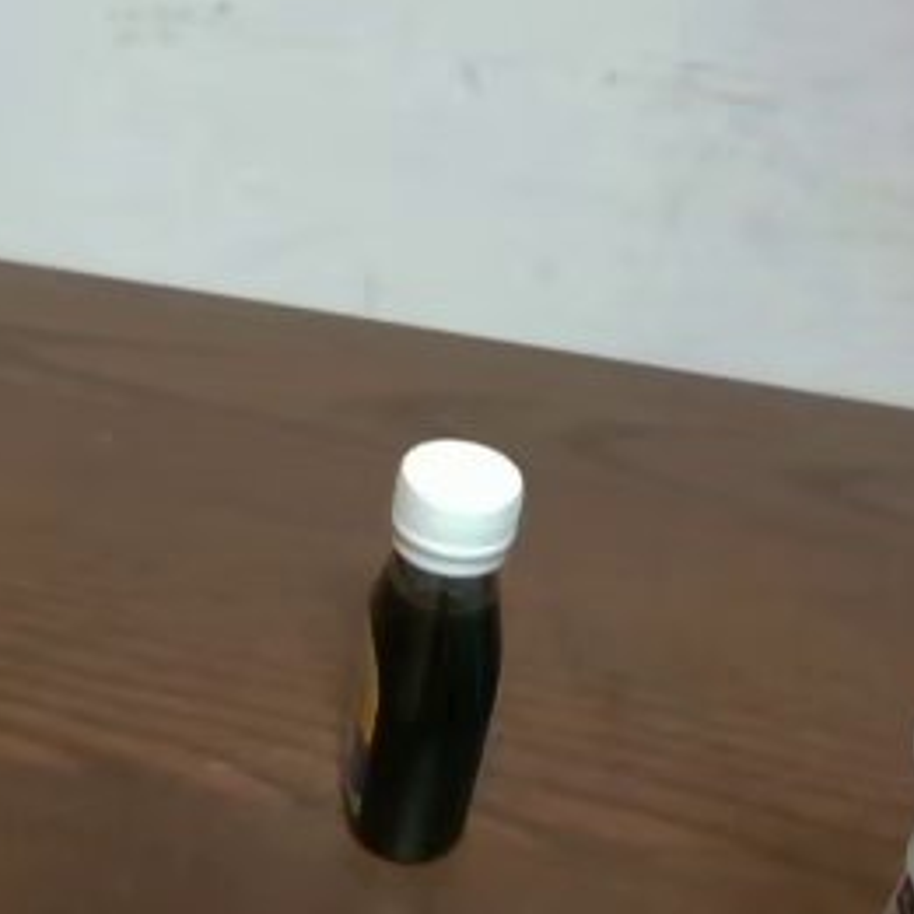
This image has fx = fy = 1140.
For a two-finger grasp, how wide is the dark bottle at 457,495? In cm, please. 3.2
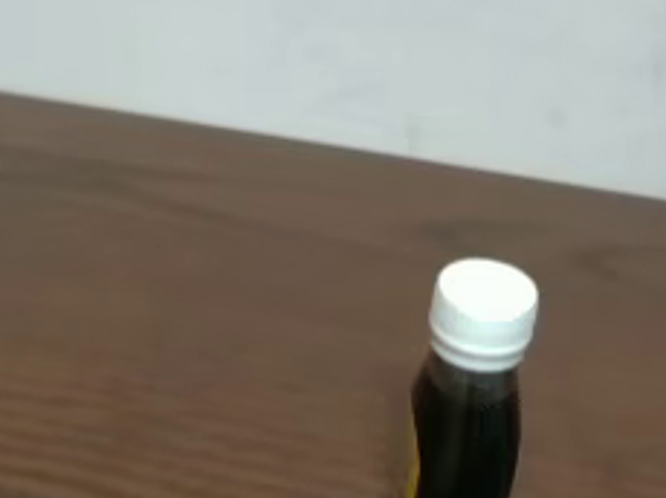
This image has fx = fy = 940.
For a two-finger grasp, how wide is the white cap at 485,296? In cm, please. 2.8
